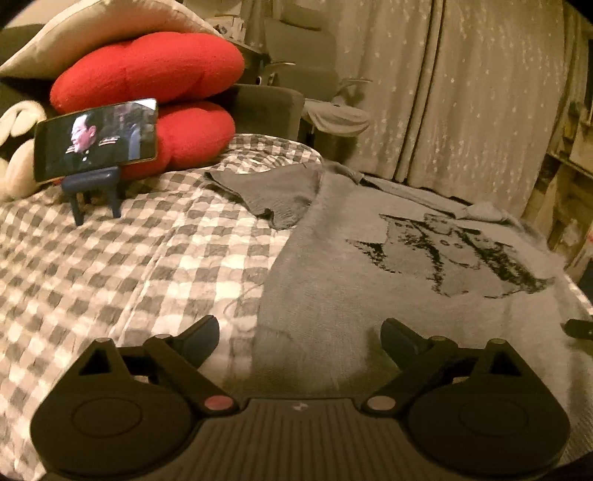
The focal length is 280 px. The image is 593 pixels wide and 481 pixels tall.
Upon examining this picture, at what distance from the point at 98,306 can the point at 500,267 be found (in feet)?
1.348

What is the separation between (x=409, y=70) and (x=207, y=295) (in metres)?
1.929

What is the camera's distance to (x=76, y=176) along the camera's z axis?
0.226 meters

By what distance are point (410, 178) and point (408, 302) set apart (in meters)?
1.850

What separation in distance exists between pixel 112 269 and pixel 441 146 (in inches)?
78.99

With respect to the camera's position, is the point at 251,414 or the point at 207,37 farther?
the point at 207,37

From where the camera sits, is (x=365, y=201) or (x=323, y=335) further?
(x=365, y=201)

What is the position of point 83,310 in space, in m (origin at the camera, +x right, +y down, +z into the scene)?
(-0.162, 0.050, 0.158)

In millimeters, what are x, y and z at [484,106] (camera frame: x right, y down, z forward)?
(1319, -980, 1449)

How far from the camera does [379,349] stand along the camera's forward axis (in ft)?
0.503

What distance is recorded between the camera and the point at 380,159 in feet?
5.996

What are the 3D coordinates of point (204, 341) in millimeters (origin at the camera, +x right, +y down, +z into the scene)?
(-43, 47, 118)

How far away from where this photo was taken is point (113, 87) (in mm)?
276

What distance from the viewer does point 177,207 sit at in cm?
28.9

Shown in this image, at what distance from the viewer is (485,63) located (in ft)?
4.219

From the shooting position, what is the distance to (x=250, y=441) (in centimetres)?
4.6

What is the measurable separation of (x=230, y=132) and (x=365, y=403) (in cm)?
49.5

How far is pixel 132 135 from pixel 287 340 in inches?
10.75

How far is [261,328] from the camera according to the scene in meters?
0.157

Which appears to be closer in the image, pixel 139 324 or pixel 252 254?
pixel 139 324

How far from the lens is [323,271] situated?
0.689ft

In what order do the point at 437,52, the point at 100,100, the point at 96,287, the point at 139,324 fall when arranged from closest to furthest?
the point at 139,324 < the point at 96,287 < the point at 100,100 < the point at 437,52

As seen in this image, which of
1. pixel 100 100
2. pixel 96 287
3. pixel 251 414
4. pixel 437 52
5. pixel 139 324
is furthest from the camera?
pixel 437 52
